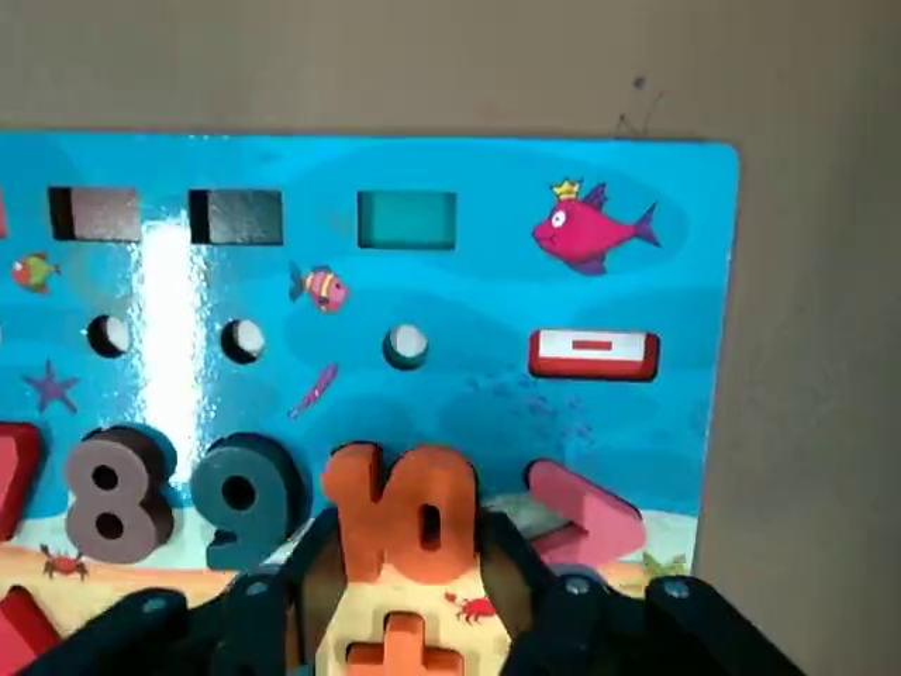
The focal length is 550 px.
The lateral correction needed for the flat wooden board seen at (620, 424) is to the right.
